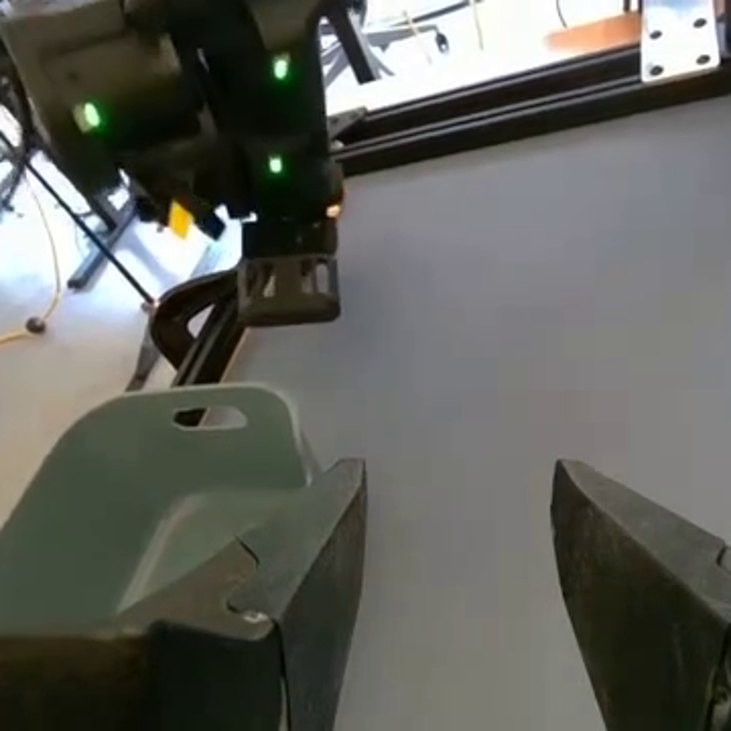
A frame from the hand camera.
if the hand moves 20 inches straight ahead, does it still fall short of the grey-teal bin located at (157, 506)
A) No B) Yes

A

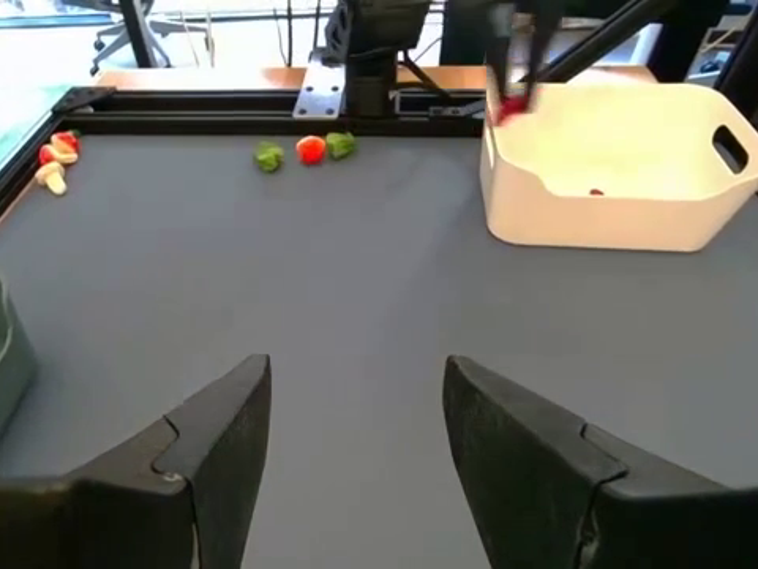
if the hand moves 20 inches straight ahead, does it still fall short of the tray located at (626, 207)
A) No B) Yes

A

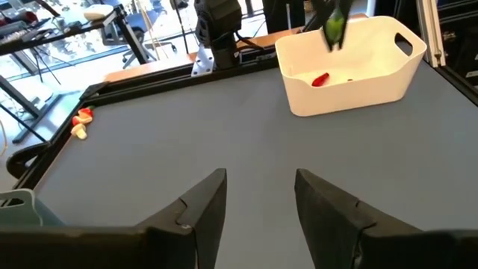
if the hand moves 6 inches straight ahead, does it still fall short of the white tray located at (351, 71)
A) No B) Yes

B

